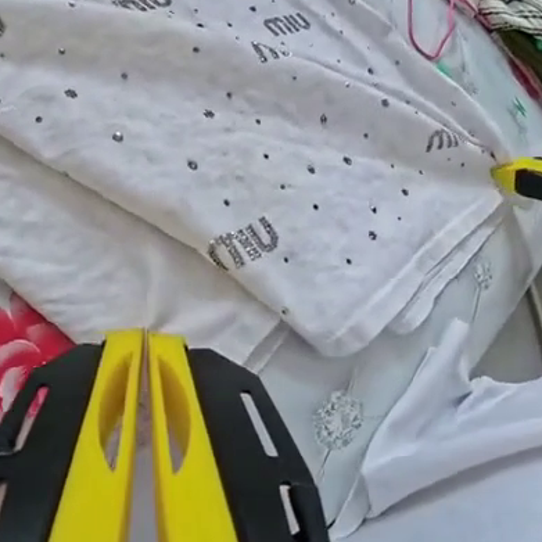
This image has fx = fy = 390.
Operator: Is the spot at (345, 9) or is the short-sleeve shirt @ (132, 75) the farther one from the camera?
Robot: the spot at (345, 9)
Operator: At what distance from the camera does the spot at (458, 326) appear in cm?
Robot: 29.5 cm
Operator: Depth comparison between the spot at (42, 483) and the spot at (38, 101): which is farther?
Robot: the spot at (38, 101)
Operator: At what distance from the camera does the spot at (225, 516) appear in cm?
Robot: 6.4 cm
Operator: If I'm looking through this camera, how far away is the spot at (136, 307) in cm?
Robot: 19.1 cm
